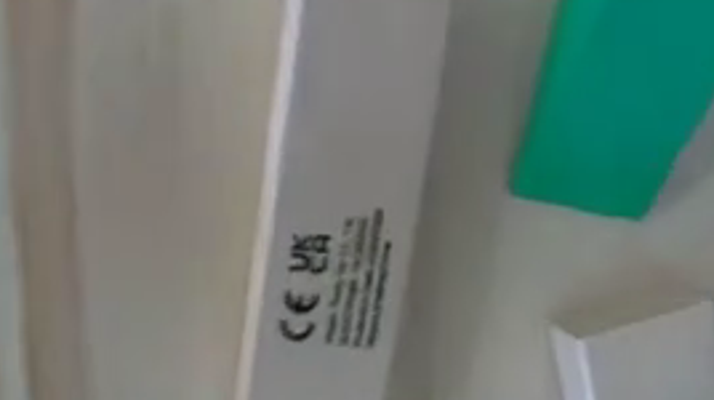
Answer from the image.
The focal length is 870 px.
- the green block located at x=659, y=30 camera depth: 0.18 m.
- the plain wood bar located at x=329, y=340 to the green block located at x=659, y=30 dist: 0.09 m.
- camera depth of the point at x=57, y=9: 0.17 m.
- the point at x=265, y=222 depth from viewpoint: 0.19 m.
